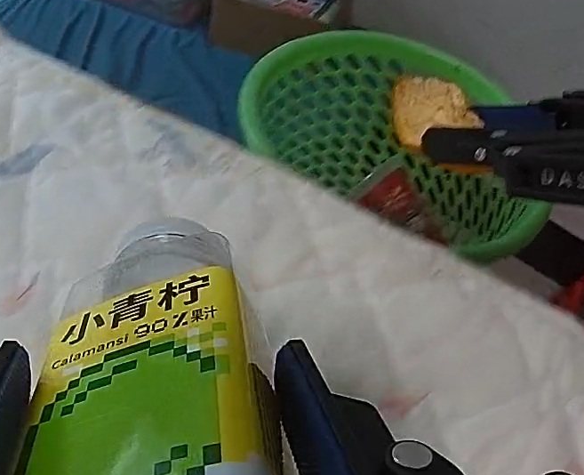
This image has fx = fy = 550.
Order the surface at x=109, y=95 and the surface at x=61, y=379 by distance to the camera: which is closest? the surface at x=61, y=379
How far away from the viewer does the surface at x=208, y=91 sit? about 83.7 cm
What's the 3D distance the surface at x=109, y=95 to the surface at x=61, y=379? about 27.4 cm
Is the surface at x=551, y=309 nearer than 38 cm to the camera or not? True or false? true
